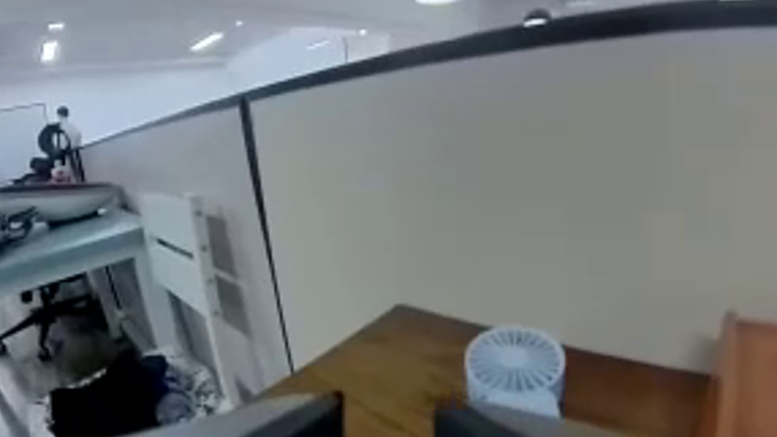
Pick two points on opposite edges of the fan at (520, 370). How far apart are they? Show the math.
True span ≈ 6.7 cm
Edges: (466, 363), (563, 377)
Span in the image = √((563 − 466)² + (377 − 363)²) = 98 px
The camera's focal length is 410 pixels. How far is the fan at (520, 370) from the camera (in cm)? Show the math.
Depth = focal length × true span ÷ span in the image = 410 × 6.7 ÷ 98 = 28.0 cm
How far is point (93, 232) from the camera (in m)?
0.94
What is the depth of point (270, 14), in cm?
406.2
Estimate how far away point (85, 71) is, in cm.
381.5
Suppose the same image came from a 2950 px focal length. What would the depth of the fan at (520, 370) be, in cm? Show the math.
Depth = focal length × true span ÷ span in the image = 2950 × 6.7 ÷ 98 = 201.7 cm
